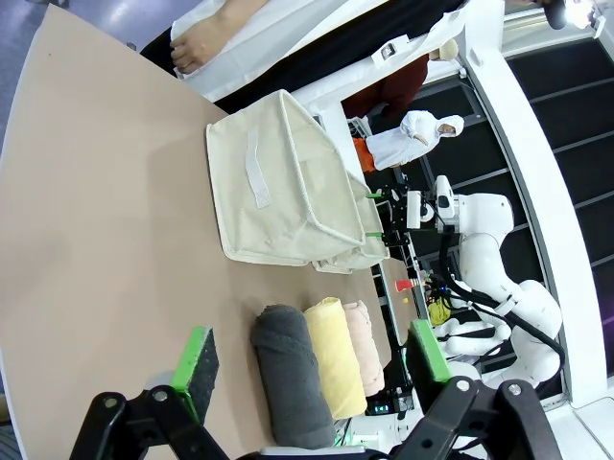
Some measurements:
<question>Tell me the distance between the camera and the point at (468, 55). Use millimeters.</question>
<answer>4275 millimeters.</answer>
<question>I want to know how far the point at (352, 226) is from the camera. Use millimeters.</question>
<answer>682 millimeters.</answer>
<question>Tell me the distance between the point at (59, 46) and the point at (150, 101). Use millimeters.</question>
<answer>151 millimeters.</answer>
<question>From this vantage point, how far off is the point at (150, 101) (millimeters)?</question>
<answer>399 millimeters.</answer>
